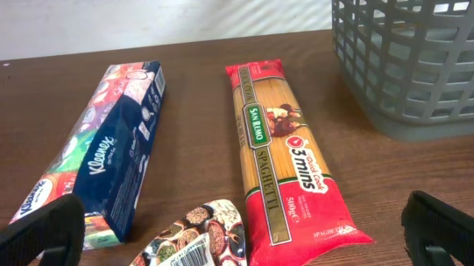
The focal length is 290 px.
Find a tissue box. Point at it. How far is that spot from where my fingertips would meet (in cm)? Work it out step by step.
Where the fingertips would meet: at (258, 210), depth: about 9.5 cm
Tissue box: at (112, 148), depth: about 26.7 cm
Ahead = object depth - fingertip depth = 26.7 - 9.5 = 17.2 cm
Right of the fingertips: about -13.9 cm
Down from the fingertips: about 0.3 cm
Distance = sqrt(ahead^2 + right^2 + down^2) = sqrt(17.2^2 + (-13.9)^2 + 0.3^2) = 22.1 cm
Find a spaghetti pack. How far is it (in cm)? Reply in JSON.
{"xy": [278, 161], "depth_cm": 28.4}
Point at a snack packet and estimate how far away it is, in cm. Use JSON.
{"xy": [200, 235], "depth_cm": 18.0}
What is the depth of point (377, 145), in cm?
33.8
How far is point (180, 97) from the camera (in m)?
0.435
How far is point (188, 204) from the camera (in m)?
0.285
